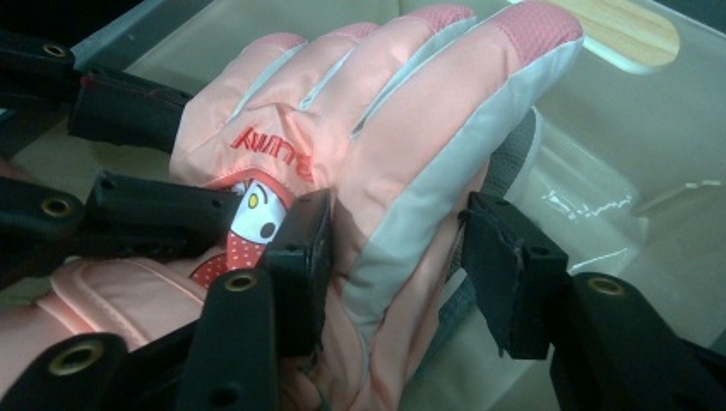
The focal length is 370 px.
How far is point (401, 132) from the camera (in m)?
0.081
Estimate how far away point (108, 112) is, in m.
0.118
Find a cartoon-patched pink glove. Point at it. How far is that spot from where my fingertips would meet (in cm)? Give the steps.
Where the fingertips would meet: pixel (391, 226), depth ≈ 11.2 cm
Cartoon-patched pink glove: pixel (372, 112), depth ≈ 8.6 cm
Forward = object depth − fingertip depth = 8.6 − 11.2 = -2.6 cm
Right of the fingertips ≈ -0.7 cm
Down from the fingertips ≈ -2.8 cm
Distance = √(forward² + right² + down²) = √((-2.6)² + (-0.7)² + (-2.8)²) = 3.9 cm
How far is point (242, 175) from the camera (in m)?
0.093
